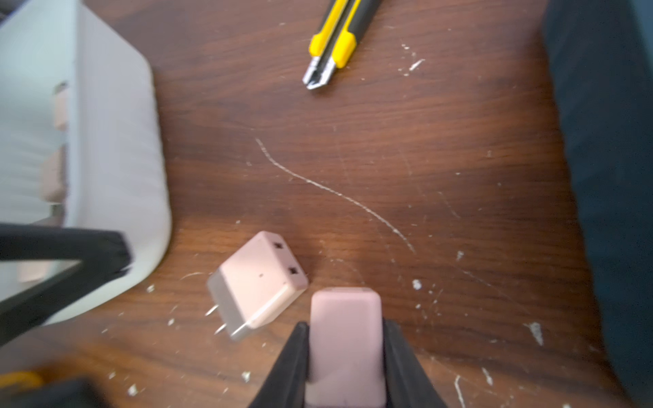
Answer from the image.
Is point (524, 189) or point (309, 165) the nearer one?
Point (524, 189).
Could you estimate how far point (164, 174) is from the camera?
About 191 mm.
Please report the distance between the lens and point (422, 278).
About 134 mm.
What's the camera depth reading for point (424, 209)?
About 142 mm.
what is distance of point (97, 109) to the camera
About 155 mm.
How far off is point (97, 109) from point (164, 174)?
About 55 mm.
